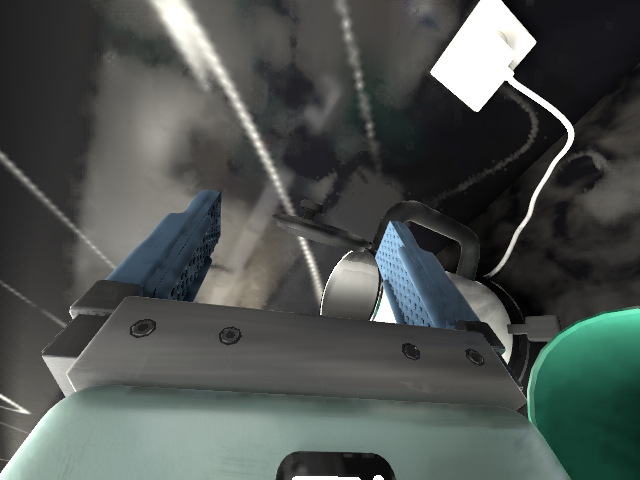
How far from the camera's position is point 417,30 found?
28.4 centimetres

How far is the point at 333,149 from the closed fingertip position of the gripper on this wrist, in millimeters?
232

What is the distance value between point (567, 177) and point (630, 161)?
5.5 cm

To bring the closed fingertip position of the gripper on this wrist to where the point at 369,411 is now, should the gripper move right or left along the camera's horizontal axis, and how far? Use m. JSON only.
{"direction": "right", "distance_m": 0.018}

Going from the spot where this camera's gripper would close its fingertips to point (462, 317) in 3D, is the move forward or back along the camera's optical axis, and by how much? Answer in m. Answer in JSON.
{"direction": "back", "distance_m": 0.060}

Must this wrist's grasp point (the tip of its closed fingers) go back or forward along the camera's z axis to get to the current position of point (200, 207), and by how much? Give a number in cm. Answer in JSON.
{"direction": "back", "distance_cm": 3.3}

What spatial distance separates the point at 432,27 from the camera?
284mm

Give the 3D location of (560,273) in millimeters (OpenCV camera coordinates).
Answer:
(284, 40, 310)

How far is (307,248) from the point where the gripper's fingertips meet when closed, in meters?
0.298

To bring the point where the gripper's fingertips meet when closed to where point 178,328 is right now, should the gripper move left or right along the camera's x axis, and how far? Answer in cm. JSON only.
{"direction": "left", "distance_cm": 2.2}

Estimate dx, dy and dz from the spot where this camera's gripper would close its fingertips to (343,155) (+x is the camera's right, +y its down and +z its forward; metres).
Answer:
(0.041, -0.109, 0.206)

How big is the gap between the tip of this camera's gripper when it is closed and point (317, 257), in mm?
313

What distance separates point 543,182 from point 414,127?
197 millimetres

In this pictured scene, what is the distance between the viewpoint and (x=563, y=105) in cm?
34.4

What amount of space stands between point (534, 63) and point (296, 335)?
430 millimetres

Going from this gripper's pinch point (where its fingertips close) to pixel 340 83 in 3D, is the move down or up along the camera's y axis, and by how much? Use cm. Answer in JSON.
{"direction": "up", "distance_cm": 17.7}

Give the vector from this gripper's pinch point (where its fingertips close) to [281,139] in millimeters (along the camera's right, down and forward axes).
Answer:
(-41, -123, 187)

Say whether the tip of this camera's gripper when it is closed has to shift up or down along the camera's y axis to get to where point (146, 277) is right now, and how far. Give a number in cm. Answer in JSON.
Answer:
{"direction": "down", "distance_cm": 1.8}

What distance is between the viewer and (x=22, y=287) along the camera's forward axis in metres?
0.450

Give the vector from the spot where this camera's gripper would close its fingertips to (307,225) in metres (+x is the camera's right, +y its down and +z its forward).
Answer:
(-0.002, -0.005, 0.070)
